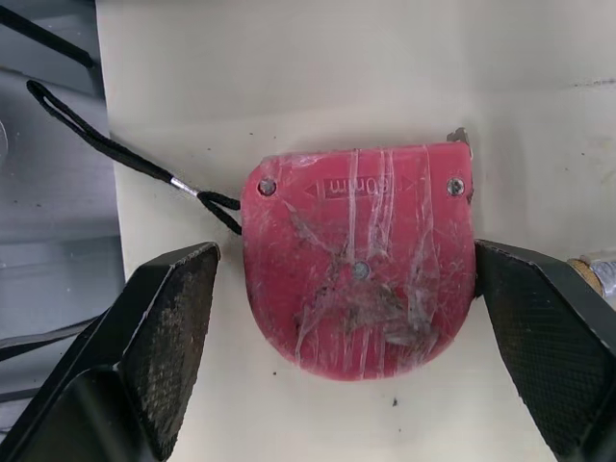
Measured from the camera, the spot at (378, 212) is 8.8 cm away.
Between the spot at (575, 429) and the red tape measure located at (358, 279), the one more in the foreground is the spot at (575, 429).
Along the camera's viewing axis, the spot at (209, 284) is 9.4 cm out.
From the viewpoint of this photo, the spot at (315, 51) is 10.4 cm away.
The red tape measure located at (358, 279) lies at a distance from the spot at (443, 297) of about 2.0 cm.
The spot at (584, 97) lies at roughly 10.7 cm from the camera.
The straight-line distance between the spot at (330, 66) and the spot at (378, 212) is 4.5 cm.
Looking through the camera, the spot at (330, 66) is about 10.4 cm away.
